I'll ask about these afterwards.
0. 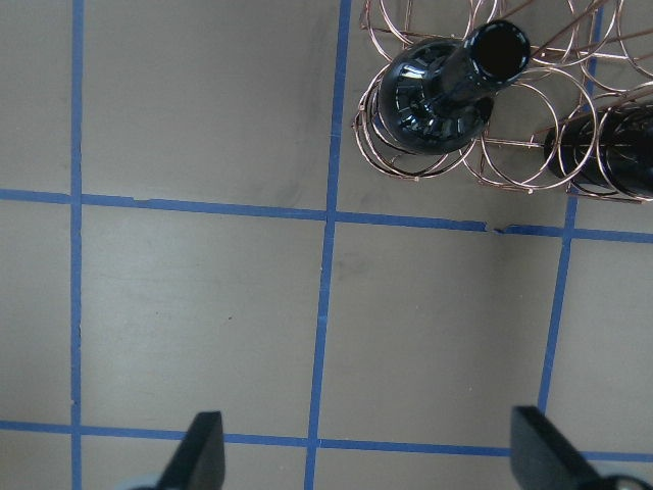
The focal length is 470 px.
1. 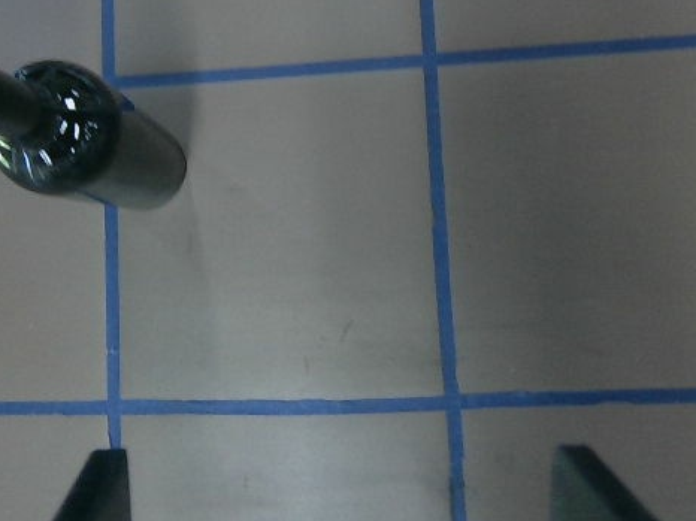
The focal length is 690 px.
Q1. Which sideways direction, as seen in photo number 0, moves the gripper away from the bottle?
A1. Left.

